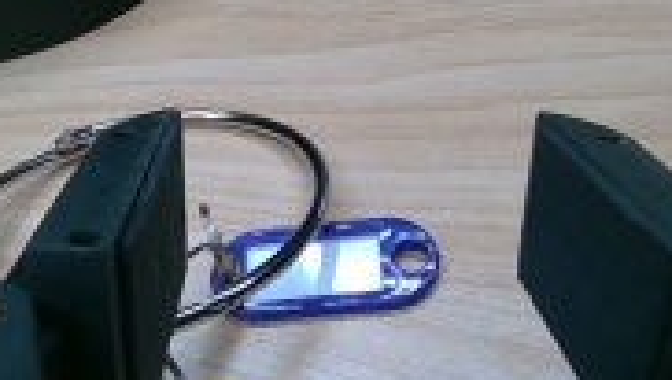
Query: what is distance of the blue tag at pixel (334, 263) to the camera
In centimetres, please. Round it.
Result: 17 centimetres
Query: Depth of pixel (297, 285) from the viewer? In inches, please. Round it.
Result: 6 inches
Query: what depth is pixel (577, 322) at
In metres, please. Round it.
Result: 0.10 metres
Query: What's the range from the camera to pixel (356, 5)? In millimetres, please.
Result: 239 millimetres
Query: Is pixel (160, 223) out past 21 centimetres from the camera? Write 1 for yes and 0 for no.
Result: 0
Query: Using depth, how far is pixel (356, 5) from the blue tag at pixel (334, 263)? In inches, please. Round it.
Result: 4 inches
